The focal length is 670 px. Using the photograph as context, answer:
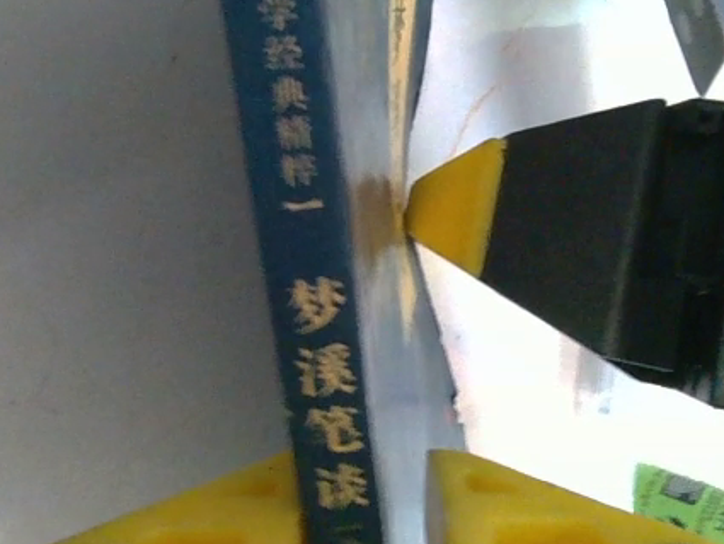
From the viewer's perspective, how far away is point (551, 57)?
9.82 inches

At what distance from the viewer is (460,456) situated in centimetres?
8.8

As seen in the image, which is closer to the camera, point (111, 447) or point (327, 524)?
point (327, 524)

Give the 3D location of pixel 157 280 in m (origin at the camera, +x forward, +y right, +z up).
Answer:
(0.145, -0.044, -0.002)

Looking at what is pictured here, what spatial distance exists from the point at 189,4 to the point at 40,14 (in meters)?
0.032

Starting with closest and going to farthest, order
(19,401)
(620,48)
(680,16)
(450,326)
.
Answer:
(19,401) → (680,16) → (450,326) → (620,48)

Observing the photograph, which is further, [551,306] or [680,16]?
[680,16]

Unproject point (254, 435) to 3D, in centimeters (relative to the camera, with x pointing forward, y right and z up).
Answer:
(17.3, -2.7, -4.1)

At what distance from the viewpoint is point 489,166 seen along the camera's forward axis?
0.157 m

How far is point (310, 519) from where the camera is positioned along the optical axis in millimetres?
71

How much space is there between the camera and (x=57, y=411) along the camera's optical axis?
5.27 inches

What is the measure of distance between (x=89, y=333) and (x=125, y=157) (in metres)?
0.036

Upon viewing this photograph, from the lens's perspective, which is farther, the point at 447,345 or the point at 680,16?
the point at 447,345

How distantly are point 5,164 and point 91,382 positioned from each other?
1.85 inches

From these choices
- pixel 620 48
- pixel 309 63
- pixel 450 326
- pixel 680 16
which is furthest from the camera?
pixel 620 48

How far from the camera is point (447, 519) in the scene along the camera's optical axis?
72mm

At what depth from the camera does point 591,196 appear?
0.470 ft

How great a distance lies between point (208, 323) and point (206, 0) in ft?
0.236

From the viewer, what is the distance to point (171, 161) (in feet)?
0.466

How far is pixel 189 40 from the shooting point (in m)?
0.140

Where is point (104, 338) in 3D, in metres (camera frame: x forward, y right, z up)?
(0.138, -0.053, -0.014)

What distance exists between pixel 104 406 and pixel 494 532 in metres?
0.098

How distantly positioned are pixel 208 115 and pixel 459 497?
103 millimetres
